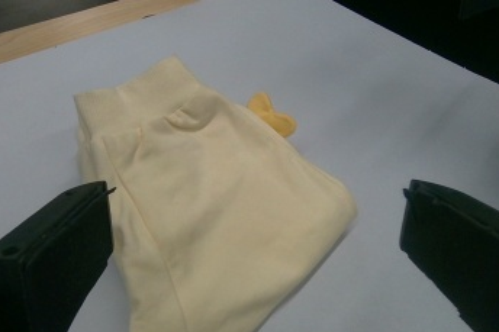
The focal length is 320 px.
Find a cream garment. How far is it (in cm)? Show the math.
Pixel: (232, 215)
Opposite edges: (185, 69), (257, 327)
Apparent span = sqrt((257 - 185)**2 + (327 - 69)**2) = 268 px
Real span ~ 18.5 cm
Depth = focal length * real span / apparent span = 320 * 18.5 / 268 = 22.1 cm
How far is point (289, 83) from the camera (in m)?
0.356
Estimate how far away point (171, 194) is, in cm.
20.3
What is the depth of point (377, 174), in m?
0.287
